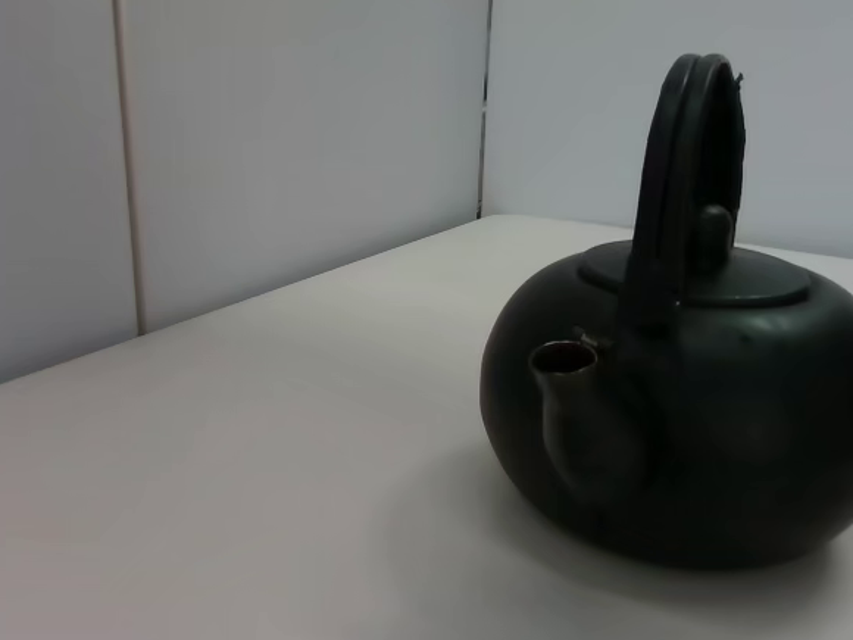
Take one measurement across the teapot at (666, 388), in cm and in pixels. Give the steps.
True size ~ 14.7 cm
Edges: (666, 75), (666, 564)
Size in pixels = 564 - 75 = 489 px
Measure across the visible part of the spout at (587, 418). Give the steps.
True size ~ 2.2 cm
Edges: (544, 440), (620, 402)
Size in pixels = sqrt((620 - 544)**2 + (440 - 402)**2) = 85 px
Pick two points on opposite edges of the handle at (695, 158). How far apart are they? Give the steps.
True size ~ 8.6 cm
Edges: (665, 329), (715, 54)
Size in pixels = sqrt((715 - 665)**2 + (329 - 54)**2) = 280 px
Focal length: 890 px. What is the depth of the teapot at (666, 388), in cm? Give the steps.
Distance from the camera = focal length * true size / size in pixels = 890 * 14.7 / 489 = 26.8 cm
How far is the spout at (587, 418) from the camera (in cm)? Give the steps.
Distance from the camera = focal length * true size / size in pixels = 890 * 2.2 / 85 = 23.0 cm
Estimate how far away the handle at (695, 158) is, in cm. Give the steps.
Distance from the camera = focal length * true size / size in pixels = 890 * 8.6 / 280 = 27.3 cm
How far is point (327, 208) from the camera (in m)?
0.62
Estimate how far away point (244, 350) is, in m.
0.47
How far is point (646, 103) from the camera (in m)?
0.72
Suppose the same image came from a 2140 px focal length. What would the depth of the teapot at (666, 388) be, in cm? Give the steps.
Distance from the camera = focal length * true size / size in pixels = 2140 * 14.7 / 489 = 64.3 cm
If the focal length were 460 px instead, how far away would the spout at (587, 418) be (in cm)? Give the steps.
Distance from the camera = focal length * true size / size in pixels = 460 * 2.2 / 85 = 11.9 cm
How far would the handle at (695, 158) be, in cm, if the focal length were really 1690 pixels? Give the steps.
Distance from the camera = focal length * true size / size in pixels = 1690 * 8.6 / 280 = 51.9 cm
